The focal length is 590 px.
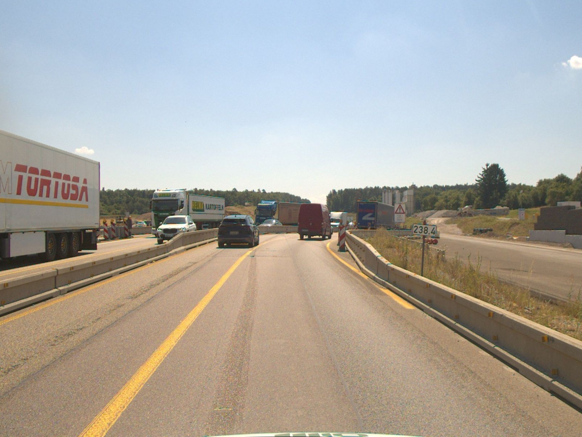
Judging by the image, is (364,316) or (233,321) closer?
(233,321)

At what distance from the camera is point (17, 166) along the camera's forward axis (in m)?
18.6

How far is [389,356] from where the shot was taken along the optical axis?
6.62 m

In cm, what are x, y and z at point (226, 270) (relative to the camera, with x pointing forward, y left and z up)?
(1697, 185, -142)

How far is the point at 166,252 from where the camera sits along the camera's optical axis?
74.5ft

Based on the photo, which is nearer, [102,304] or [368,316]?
[368,316]

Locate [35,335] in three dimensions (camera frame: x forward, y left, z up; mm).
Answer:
(7627, 3319, -1453)

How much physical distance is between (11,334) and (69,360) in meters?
1.89

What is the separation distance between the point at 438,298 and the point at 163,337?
15.3ft

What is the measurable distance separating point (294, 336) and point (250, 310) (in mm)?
2170

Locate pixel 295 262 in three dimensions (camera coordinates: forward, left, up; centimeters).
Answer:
(1980, -15, -142)

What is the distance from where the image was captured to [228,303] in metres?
10.5

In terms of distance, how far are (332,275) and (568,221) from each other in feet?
223

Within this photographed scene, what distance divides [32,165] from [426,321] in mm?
15585

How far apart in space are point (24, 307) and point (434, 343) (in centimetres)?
697

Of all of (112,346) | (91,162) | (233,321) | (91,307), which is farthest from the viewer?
(91,162)

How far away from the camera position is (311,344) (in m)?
7.09

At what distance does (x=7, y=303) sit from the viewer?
952 cm

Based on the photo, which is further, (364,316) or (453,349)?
(364,316)

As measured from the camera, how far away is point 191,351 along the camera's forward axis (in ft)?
21.7

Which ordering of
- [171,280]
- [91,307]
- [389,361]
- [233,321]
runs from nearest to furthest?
[389,361], [233,321], [91,307], [171,280]

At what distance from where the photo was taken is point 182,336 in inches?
293

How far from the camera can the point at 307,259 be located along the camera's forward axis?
21992 millimetres
